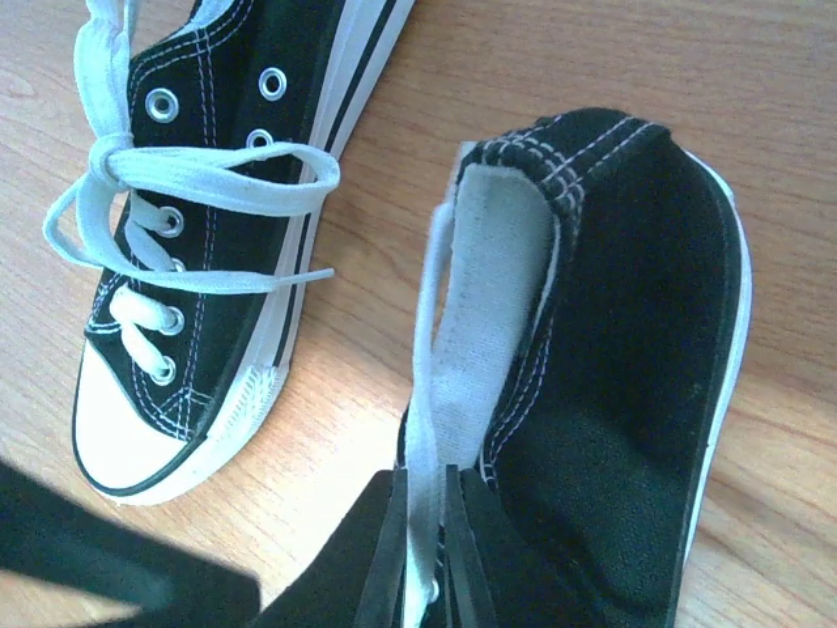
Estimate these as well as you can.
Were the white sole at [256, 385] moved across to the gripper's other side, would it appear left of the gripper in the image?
no

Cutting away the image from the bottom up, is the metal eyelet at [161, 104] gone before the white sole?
no

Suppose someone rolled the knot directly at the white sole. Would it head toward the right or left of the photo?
right

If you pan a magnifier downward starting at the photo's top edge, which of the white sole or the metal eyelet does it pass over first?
the metal eyelet

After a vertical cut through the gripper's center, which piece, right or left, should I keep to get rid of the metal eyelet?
right

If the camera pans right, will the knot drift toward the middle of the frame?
no

